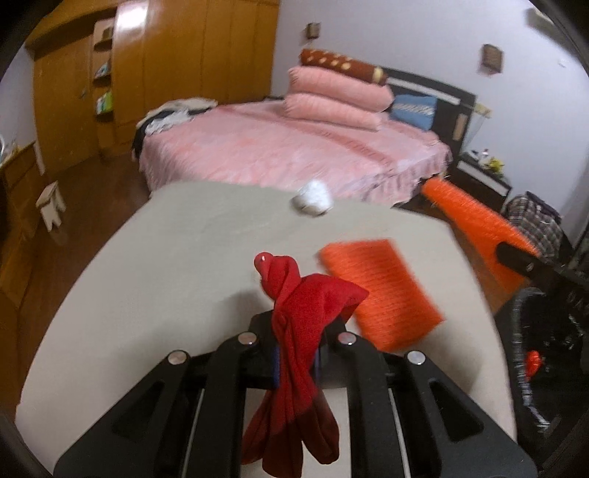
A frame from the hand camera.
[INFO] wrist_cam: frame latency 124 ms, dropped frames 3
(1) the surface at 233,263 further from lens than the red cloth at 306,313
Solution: Yes.
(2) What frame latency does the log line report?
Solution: 124 ms
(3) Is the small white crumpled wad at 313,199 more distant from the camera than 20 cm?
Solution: Yes.
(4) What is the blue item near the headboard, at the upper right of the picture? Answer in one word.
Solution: Pillow
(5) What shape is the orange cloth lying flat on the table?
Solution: It is roughly rectangular.
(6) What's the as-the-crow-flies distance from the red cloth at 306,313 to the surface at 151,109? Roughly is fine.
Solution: 305 cm.
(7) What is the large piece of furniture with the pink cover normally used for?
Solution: Sleeping
